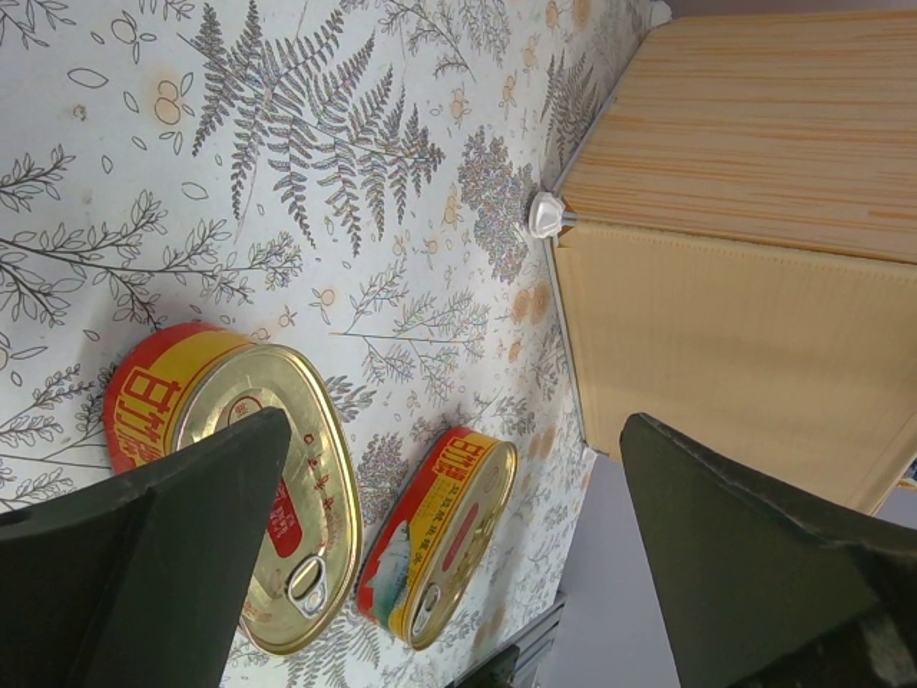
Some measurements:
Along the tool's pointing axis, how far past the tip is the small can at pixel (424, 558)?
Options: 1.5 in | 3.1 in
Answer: 1.5 in
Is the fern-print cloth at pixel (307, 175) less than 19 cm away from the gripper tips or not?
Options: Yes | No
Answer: Yes
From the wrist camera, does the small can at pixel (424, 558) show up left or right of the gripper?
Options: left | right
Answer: left
